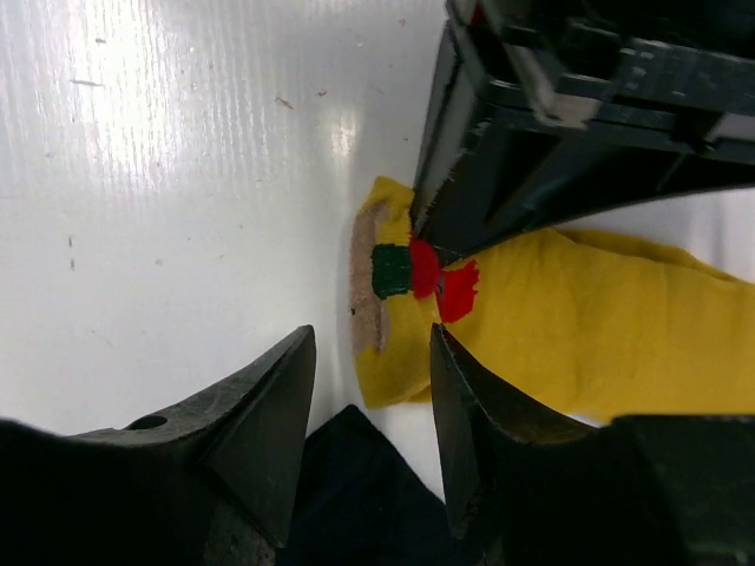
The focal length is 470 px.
**Question:** How far apart are the fingertips and the yellow cuff at (395,294) in millimeters?
**Answer:** around 17 mm

